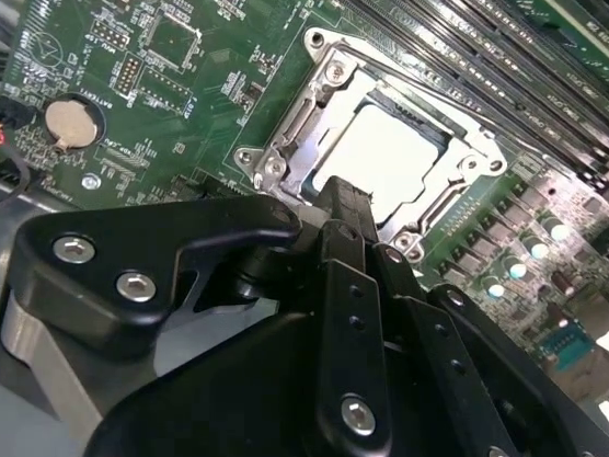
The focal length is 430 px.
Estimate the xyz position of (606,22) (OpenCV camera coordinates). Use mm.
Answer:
(115, -78, 160)

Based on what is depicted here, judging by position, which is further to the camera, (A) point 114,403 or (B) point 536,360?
(B) point 536,360

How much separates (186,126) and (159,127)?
1.2cm

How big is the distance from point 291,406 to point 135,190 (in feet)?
0.513

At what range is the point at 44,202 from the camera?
7.72 inches

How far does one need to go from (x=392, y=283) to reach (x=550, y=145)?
0.121 metres

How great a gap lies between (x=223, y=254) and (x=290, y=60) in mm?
102

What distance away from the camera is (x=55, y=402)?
7.0 centimetres

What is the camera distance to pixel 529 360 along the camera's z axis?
0.104 m

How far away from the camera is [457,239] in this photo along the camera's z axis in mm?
211

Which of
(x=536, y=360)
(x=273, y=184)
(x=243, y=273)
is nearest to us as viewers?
(x=243, y=273)

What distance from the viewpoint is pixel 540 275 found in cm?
22.3

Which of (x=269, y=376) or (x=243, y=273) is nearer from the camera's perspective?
(x=269, y=376)

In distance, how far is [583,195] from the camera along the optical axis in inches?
7.83

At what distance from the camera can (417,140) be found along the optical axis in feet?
0.581

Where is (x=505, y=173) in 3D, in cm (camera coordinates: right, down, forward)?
(9.1, -2.5, 19.3)

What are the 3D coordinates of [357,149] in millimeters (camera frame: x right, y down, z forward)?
(22, -33, 179)

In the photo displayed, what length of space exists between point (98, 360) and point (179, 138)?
0.133 m

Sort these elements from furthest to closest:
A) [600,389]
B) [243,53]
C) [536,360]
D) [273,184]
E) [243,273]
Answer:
1. [536,360]
2. [600,389]
3. [273,184]
4. [243,53]
5. [243,273]

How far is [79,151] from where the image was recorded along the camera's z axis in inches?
7.41

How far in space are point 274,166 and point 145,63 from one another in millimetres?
65

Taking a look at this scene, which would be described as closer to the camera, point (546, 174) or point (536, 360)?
point (546, 174)

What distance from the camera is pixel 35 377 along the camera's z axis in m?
0.076
